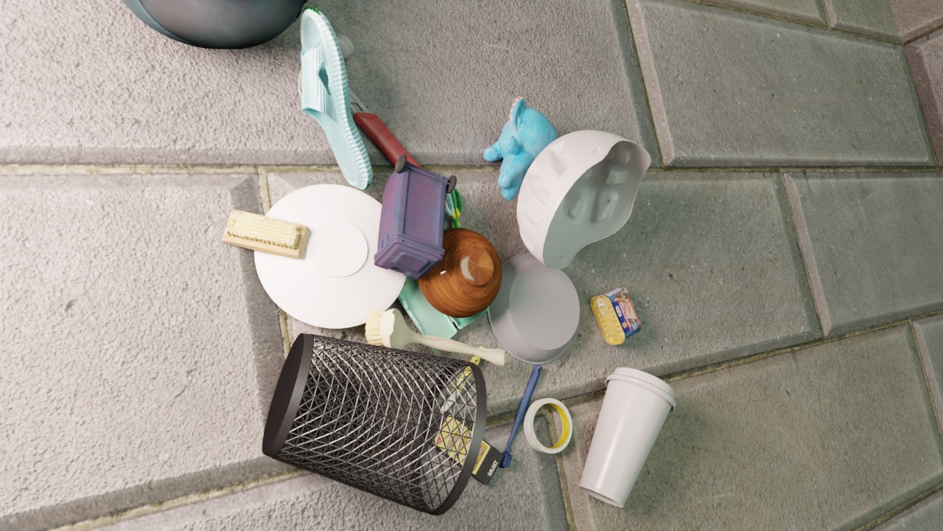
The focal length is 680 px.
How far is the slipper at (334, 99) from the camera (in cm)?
100.5
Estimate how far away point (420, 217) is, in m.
0.973
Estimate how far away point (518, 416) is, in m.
1.145
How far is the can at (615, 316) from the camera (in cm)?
129.2
